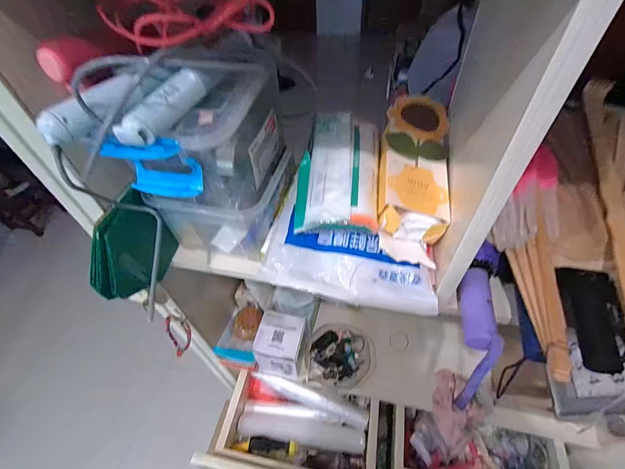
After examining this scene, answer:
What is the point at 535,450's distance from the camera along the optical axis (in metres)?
0.688

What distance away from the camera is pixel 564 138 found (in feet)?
1.434

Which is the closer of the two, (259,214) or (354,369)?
(259,214)

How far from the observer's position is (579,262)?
1.141 ft

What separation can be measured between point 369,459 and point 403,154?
64.1 cm

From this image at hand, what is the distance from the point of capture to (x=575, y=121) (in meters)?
0.461

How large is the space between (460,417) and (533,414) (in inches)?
6.67

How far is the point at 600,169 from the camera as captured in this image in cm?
40.2

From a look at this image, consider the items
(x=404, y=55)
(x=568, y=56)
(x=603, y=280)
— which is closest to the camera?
(x=568, y=56)

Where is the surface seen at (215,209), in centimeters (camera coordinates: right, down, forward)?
(-12.0, -3.1, 38.5)

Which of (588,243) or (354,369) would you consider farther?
(354,369)

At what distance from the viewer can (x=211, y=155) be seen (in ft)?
1.022

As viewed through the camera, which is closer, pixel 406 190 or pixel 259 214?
pixel 406 190

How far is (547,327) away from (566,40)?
0.252 meters

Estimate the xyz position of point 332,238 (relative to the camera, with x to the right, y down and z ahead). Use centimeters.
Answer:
(2.5, 0.5, 38.6)

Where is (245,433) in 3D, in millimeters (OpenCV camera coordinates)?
(-167, 497, 776)

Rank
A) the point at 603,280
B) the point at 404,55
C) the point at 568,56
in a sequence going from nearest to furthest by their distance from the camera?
1. the point at 568,56
2. the point at 603,280
3. the point at 404,55

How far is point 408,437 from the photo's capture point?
70.6cm

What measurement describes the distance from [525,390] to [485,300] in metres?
0.474

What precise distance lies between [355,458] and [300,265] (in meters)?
0.571

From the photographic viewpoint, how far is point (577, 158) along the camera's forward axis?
1.356ft

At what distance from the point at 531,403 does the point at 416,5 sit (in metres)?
0.761

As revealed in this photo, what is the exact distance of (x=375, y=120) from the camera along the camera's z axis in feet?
1.495
